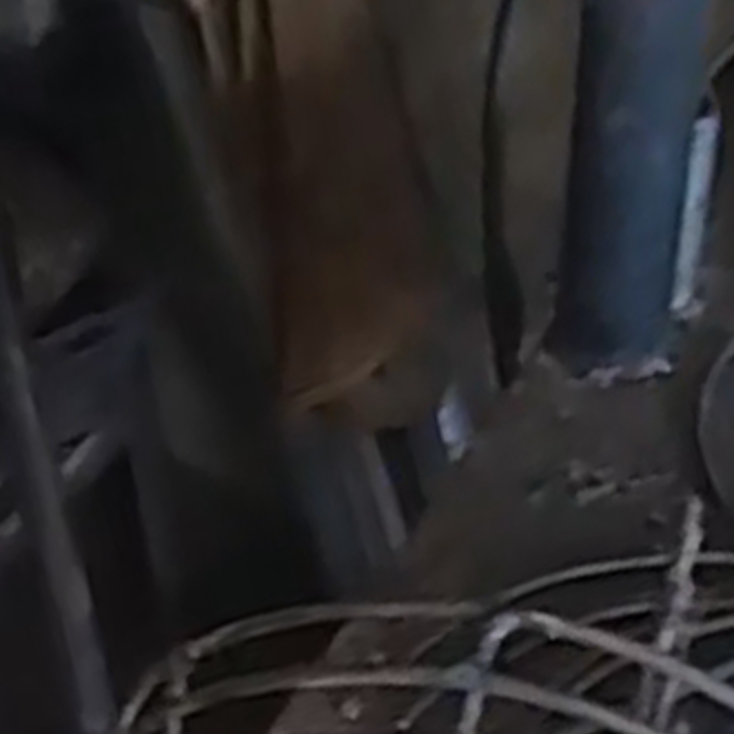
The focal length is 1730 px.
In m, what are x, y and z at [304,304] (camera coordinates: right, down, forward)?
(-0.048, -0.048, 1.354)

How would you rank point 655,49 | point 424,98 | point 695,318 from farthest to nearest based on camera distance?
point 424,98 > point 695,318 > point 655,49

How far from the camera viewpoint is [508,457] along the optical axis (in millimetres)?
711

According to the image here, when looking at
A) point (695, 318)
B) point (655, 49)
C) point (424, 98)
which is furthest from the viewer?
point (424, 98)

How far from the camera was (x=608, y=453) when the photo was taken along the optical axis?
2.350 ft

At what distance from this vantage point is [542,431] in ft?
2.408

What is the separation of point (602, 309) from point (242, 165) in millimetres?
577

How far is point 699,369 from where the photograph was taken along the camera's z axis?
2.465 feet

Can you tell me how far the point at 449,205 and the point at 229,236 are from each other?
17.0cm

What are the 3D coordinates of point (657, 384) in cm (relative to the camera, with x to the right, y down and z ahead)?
(12.6, 0.8, 74.7)

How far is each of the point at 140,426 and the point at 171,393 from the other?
5.5cm

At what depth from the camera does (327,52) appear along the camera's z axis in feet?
3.982

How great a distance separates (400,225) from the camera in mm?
1308

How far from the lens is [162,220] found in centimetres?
160.3

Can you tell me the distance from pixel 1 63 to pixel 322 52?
0.341m

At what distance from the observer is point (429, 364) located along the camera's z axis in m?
1.377

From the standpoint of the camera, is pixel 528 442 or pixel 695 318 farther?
pixel 695 318

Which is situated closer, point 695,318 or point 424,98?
point 695,318

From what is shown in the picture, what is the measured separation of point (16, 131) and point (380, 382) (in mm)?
394

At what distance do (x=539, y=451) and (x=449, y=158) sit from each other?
24.47 inches

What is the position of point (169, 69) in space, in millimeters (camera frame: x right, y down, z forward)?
(-155, -235, 1393)

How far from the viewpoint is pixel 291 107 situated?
1.247 m
